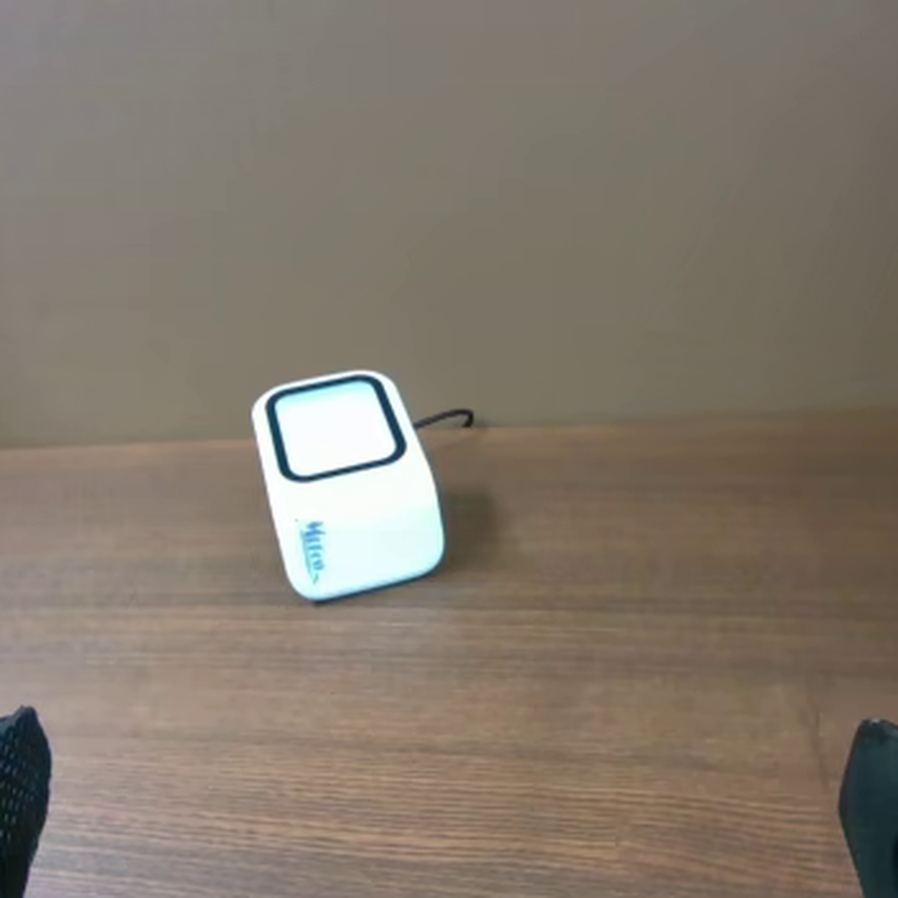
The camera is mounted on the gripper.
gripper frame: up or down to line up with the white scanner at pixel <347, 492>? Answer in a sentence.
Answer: Go down.
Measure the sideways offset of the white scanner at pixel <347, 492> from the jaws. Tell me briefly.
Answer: Approximately 5.4 cm left.
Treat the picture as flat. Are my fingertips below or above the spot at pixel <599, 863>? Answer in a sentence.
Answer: The fingertips appear above the spot at pixel <599, 863> in the picture.
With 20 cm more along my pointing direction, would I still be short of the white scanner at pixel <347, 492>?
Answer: yes
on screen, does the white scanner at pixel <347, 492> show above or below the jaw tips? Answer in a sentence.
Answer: The white scanner at pixel <347, 492> appears above the jaw tips in the camera image.
